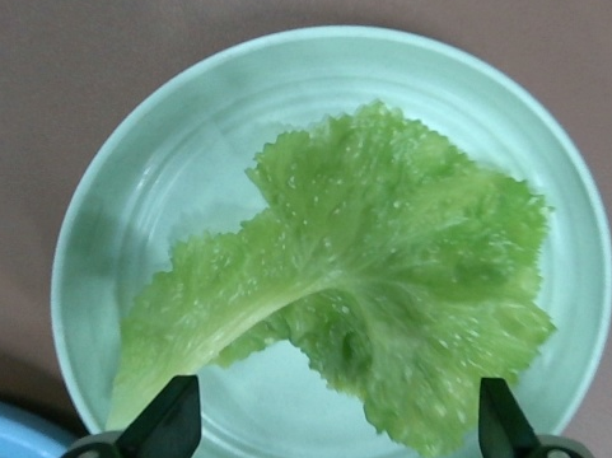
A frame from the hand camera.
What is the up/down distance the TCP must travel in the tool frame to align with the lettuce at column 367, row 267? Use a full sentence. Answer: In the end effector frame, the vertical misalignment between the approach axis and the lettuce at column 367, row 267 is 4.4 cm up.
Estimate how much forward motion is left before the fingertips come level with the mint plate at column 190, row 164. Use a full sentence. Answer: The forward offset of the mint plate at column 190, row 164 from the gripper's fingertips along the gripper's pointing direction is 1.4 cm.
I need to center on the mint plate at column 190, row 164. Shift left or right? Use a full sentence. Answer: With the gripper as reference, the mint plate at column 190, row 164 sits to the left.
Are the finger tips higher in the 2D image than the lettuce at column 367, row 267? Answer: No.
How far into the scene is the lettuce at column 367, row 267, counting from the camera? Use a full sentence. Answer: The distance from the camera to the lettuce at column 367, row 267 comes out to 17.5 cm.
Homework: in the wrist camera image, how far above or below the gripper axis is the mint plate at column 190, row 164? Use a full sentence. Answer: In the gripper's frame, the mint plate at column 190, row 164 sits relative to its pointing line, up or down, at 8.1 cm up.
